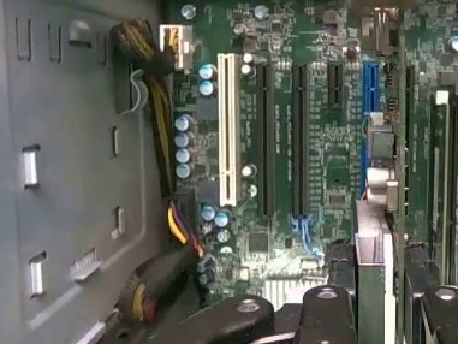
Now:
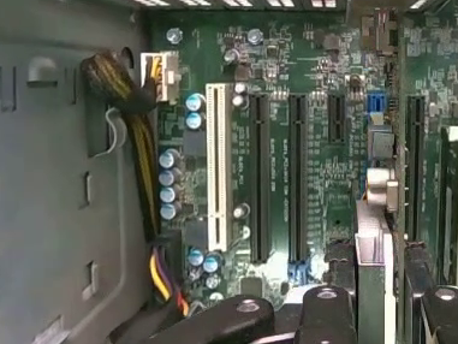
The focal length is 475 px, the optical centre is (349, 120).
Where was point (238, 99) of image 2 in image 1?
[246, 68]
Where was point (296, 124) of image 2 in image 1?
[298, 91]
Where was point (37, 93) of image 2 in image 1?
[76, 51]
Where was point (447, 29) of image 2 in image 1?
[435, 5]
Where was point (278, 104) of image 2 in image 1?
[282, 73]
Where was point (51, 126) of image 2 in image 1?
[86, 82]
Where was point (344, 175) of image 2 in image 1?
[342, 137]
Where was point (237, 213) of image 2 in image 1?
[245, 172]
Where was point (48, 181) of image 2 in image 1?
[85, 128]
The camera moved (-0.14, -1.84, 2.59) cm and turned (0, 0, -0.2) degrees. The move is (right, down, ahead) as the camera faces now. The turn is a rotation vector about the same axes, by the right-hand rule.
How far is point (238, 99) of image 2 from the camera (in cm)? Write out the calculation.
Match in image 1: (246, 68)
Lens distortion: small
Corrected for the turn = (246, 68) rotated by (0, 0, 0.2) degrees = (246, 68)
Shift in y = 68 - 99 = -31 px
Pixels from centre = 68 - 120 = -52 px
Depth = (focal length · move down - pixels from centre · move ahead) / shift = (475 · (-1.84) - (-52) · 2.59) / (-31) = (-874 - (-134.68)) / (-31) = -739.32 / (-31) = 23.8 cm
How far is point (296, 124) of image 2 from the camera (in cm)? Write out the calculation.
Match in image 1: (298, 91)
Lens distortion: small
Corrected for the turn = (298, 91) rotated by (0, 0, 0.2) degrees = (298, 91)
Shift in y = 91 - 124 = -33 px
Pixels from centre = 91 - 120 = -29 px
Depth = (focal length · move down - pixels from centre · move ahead) / shift = (475 · (-1.84) - (-29) · 2.59) / (-33) = (-874 - (-75.11)) / (-33) = -798.89 / (-33) = 24.2 cm
